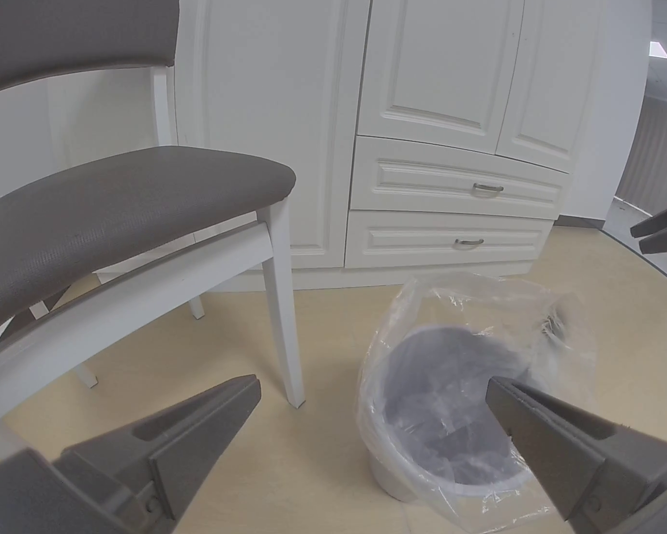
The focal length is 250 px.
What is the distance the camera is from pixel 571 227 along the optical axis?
1.42 metres

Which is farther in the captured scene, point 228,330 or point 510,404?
point 228,330

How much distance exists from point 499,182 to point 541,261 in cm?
67.2

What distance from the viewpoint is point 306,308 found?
2.318 feet

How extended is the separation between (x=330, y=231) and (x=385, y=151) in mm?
244

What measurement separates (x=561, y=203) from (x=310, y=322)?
959 mm

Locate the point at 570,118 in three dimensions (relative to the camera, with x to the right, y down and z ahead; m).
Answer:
(0.734, -0.473, 0.496)

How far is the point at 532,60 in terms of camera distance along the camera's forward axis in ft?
1.34

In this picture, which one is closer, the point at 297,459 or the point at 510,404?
the point at 510,404

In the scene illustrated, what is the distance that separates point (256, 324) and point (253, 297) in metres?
0.11

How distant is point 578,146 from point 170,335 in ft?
4.53

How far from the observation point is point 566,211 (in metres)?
1.34

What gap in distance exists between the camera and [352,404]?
0.47m

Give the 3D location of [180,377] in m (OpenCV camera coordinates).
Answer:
(-0.344, 0.243, 0.496)

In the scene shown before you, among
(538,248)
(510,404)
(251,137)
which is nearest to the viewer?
(510,404)

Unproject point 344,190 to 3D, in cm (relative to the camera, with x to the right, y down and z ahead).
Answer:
(2.5, -18.7, 59.4)

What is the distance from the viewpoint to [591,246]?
115.9 centimetres

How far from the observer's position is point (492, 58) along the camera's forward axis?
41.9cm

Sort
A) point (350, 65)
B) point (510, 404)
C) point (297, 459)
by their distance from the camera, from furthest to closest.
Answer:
point (350, 65), point (297, 459), point (510, 404)

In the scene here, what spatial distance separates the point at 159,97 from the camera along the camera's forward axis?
36.5 cm

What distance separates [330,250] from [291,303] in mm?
380

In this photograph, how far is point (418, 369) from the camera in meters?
0.33

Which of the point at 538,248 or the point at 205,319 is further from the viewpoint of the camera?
the point at 538,248
